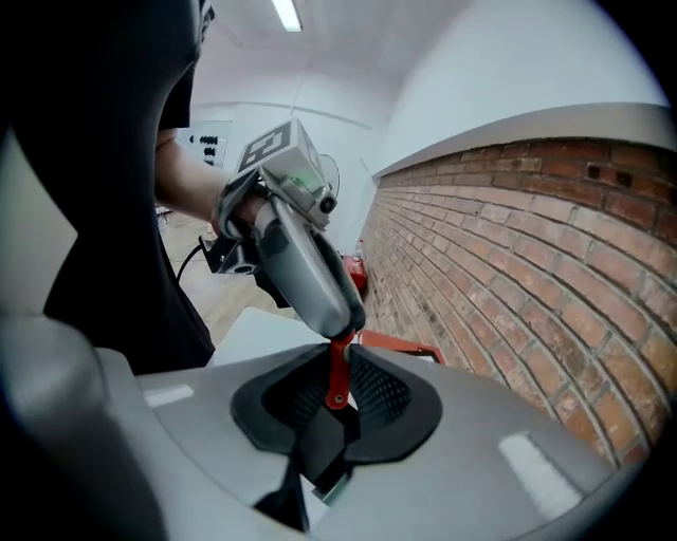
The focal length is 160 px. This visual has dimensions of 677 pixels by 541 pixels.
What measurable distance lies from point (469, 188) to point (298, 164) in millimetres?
689

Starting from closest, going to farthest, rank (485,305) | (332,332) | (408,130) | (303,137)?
(332,332)
(303,137)
(485,305)
(408,130)

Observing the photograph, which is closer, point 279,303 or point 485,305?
point 279,303

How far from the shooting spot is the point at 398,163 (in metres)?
1.065

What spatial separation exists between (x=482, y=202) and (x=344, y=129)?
2.396m

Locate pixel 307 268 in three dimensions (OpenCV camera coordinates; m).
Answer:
(-0.020, 0.001, 0.090)

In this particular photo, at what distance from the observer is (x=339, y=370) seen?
10.2 cm

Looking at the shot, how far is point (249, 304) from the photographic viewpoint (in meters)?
1.297

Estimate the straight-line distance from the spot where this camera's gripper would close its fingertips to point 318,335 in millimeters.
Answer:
304

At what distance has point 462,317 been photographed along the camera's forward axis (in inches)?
16.09

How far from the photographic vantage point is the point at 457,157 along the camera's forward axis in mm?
570

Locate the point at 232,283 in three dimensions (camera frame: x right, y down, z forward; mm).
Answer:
(-1120, 169, 1429)

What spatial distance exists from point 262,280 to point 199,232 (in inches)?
113.58

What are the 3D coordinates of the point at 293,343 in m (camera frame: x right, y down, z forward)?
(-0.112, 0.176, 0.336)

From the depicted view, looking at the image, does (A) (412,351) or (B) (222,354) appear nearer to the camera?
(B) (222,354)

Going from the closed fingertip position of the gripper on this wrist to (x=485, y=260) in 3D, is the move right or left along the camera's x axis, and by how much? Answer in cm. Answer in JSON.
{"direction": "right", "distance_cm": 43.2}

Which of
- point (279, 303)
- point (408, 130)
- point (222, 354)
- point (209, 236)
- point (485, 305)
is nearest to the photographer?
point (279, 303)

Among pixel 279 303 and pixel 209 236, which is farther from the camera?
pixel 209 236

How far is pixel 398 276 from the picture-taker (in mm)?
907

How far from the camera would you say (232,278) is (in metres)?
1.494

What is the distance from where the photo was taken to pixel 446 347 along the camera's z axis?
1.396 ft

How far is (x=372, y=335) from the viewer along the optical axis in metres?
0.389

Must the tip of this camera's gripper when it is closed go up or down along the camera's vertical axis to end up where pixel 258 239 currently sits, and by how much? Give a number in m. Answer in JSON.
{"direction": "up", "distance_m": 0.073}

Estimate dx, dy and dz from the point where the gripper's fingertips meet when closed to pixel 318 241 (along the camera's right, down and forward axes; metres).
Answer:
(-0.015, -0.077, 0.042)

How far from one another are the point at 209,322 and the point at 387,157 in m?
2.138

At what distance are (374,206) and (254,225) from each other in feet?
7.026

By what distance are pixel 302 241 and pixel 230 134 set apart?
3451mm
